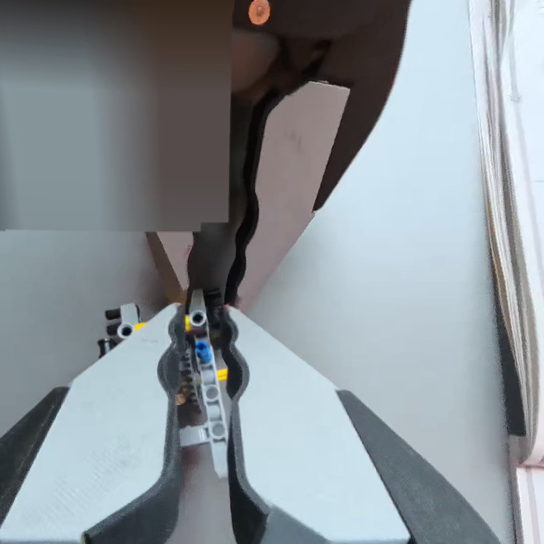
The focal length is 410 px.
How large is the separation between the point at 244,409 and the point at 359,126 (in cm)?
10.7

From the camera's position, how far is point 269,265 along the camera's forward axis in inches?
6.73

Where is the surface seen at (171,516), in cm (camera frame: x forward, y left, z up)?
(6.8, 1.9, -4.6)

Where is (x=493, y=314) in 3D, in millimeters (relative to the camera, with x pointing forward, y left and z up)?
(199, -95, -22)

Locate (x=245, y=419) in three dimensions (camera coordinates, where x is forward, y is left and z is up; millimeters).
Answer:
(83, 6, -32)

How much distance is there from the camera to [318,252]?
0.206 metres

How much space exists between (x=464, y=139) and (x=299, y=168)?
105 mm

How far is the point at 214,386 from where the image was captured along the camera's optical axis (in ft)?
0.554

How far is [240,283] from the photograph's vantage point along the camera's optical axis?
0.561 ft

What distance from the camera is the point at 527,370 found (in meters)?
0.180

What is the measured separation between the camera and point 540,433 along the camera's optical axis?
169 mm

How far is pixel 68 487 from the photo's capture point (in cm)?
6.1

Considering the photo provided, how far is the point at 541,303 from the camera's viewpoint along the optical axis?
185mm

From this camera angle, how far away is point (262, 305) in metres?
0.198
